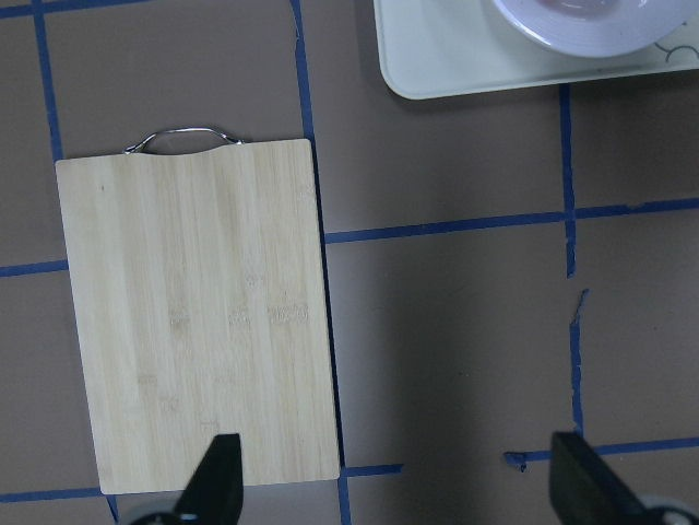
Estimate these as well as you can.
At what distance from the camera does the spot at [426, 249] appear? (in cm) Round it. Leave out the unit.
49
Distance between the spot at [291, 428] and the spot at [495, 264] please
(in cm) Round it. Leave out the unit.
26
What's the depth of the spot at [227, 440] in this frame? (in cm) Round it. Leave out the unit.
14
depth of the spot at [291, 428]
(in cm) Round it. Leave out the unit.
50
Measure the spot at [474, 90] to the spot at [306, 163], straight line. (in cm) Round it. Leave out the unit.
17
